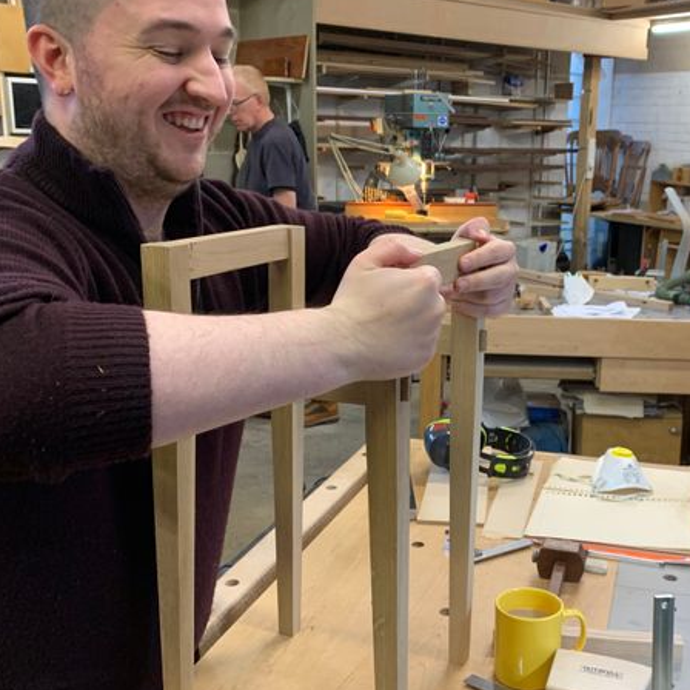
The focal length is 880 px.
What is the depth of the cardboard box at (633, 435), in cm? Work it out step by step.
Edge pixels: (572, 433), (682, 438)
Real span: about 38.3 cm
Span in the image = sqrt((682 - 572)^2 + (438 - 433)^2) = 110 px
Distance from the camera = focal length * real span / span in the image = 880 * 38.3 / 110 = 306.4 cm
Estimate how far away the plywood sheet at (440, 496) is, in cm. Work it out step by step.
Edge pixels: (418, 502), (489, 502)
Real span: about 13.1 cm
Span in the image = 489 - 418 = 71 px
Distance from the camera = focal length * real span / span in the image = 880 * 13.1 / 71 = 162.4 cm
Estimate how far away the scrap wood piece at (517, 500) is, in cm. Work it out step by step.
Edge pixels: (536, 461), (511, 538)
Real span: about 14.9 cm
Span in the image = sqrt((536 - 511)^2 + (538 - 461)^2) = 81 px
Distance from the camera = focal length * real span / span in the image = 880 * 14.9 / 81 = 161.9 cm
